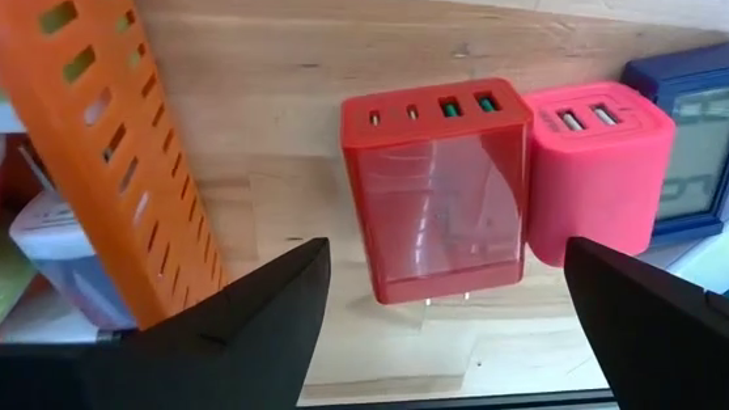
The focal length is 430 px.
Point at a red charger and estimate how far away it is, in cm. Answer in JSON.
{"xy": [435, 187], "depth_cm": 10.2}
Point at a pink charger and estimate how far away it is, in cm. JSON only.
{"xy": [601, 172], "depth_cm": 9.8}
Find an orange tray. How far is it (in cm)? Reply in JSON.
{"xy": [101, 135], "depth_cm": 7.0}
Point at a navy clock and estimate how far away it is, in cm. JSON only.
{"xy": [703, 123], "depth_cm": 11.6}
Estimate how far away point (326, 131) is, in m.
0.12
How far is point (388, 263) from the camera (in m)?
0.11
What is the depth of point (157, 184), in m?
0.09
